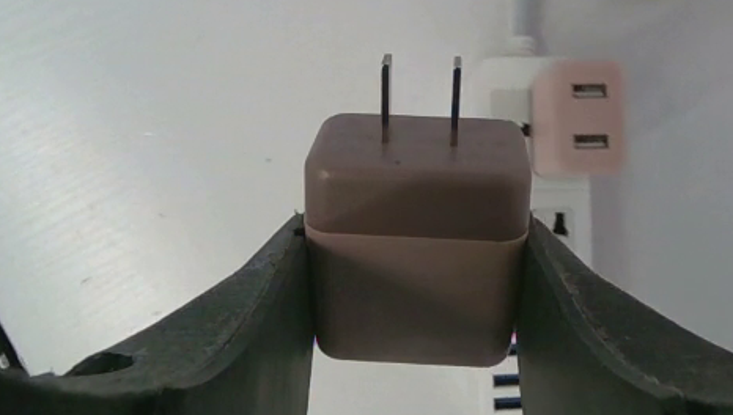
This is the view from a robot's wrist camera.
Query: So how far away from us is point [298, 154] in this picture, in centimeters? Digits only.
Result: 30.7
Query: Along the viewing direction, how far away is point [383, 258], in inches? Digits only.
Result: 4.9
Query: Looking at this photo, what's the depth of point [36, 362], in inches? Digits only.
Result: 12.3
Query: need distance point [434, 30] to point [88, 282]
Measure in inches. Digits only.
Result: 7.5
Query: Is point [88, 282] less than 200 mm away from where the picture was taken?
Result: No.
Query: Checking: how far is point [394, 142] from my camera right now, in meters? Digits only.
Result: 0.127
